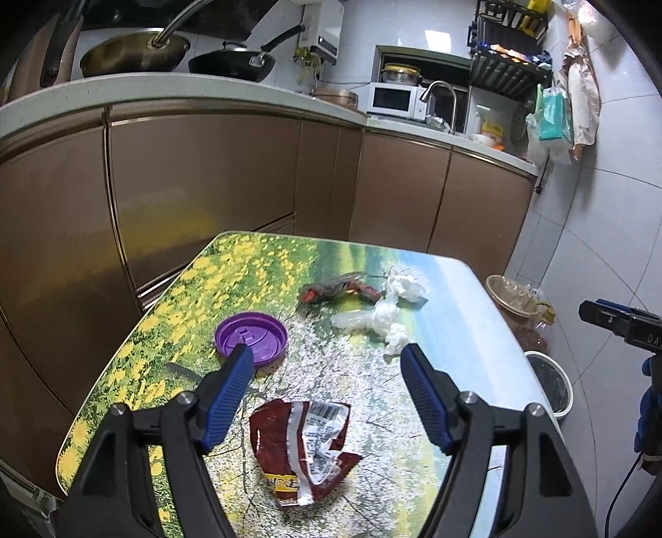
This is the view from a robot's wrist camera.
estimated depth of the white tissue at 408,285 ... 38.2cm
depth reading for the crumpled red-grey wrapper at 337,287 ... 37.1cm
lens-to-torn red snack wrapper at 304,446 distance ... 17.9cm
